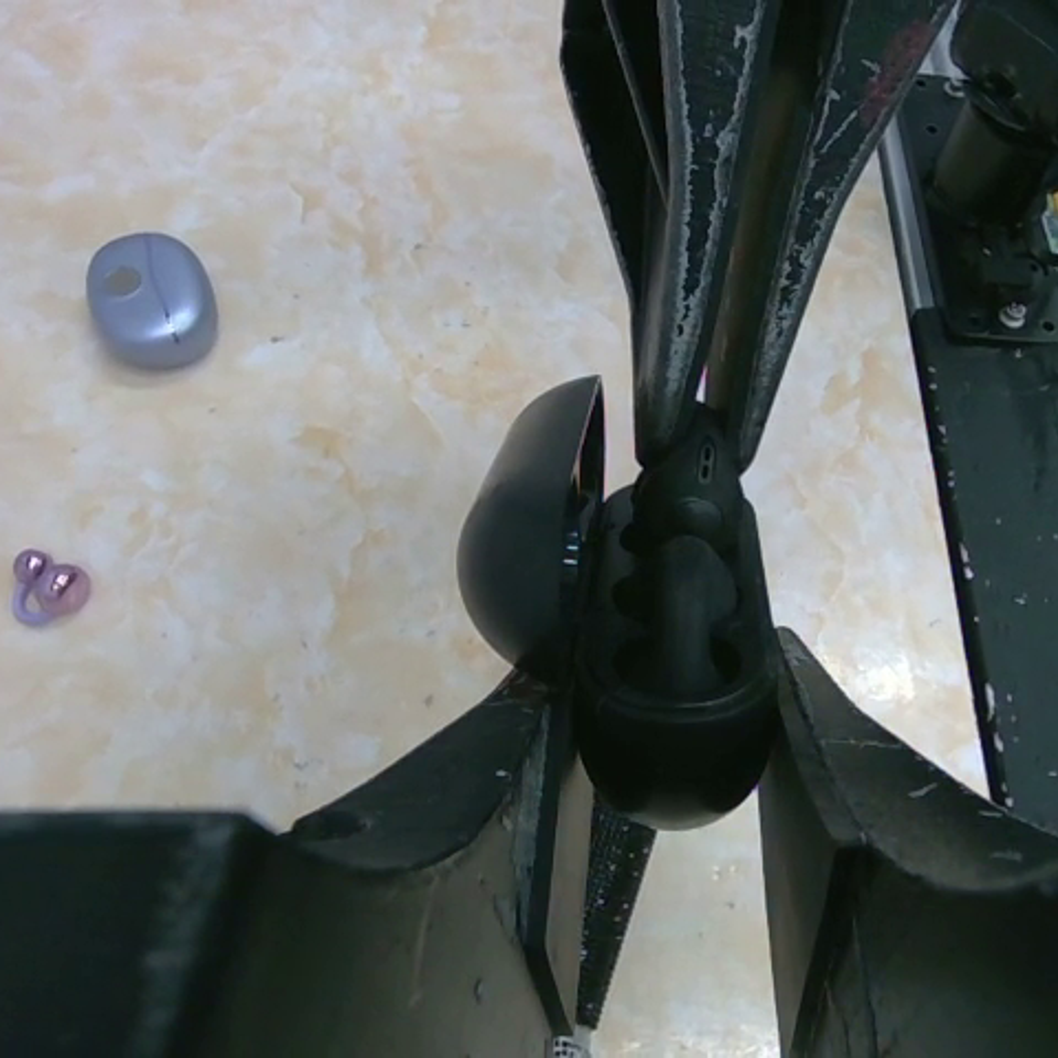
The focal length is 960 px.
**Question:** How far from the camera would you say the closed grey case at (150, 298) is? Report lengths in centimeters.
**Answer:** ~39.2 centimeters

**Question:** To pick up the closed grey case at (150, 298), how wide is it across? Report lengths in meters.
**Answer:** ~0.046 meters

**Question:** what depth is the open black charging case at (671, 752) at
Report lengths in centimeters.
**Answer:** ~10.3 centimeters

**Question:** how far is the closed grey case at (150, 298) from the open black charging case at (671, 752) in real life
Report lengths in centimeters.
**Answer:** ~38.0 centimeters

